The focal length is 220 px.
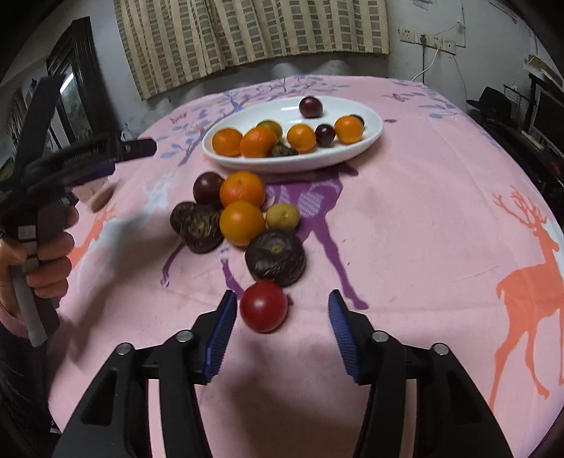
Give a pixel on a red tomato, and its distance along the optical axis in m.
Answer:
[263,306], 0.120 m

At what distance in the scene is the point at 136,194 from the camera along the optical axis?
28.8 cm

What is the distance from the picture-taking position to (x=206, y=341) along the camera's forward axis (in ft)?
0.244

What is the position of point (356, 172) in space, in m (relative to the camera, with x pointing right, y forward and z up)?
(0.080, 0.220, 0.074)

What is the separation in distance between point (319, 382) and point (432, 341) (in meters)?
0.075

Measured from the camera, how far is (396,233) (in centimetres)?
16.2

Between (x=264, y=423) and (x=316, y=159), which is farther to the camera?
(x=316, y=159)

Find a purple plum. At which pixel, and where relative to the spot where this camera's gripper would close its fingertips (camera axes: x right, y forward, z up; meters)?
(207,187), offset (-0.077, 0.073, 0.089)

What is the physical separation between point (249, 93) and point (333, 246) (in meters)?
0.589

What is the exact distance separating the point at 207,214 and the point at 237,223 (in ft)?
0.132

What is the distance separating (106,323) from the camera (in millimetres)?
148

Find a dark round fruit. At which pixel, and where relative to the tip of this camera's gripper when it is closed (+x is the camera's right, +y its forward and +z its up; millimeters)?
(276,258), offset (-6, 14, 25)

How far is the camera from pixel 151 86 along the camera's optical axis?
2.908 feet

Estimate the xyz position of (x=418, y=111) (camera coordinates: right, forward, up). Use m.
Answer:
(0.268, 0.311, 0.255)

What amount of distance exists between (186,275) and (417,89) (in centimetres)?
70.9

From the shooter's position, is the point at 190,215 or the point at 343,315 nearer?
the point at 343,315

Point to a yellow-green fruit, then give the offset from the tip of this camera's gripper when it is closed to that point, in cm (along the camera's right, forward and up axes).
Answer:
(282,216), offset (-0.2, 4.2, 5.5)

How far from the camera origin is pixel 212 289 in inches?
6.30

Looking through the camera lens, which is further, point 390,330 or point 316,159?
point 316,159

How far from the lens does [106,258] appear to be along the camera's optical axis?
0.207 metres

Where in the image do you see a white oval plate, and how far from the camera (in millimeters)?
[366,139], 200 millimeters

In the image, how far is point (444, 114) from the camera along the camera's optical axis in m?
0.287
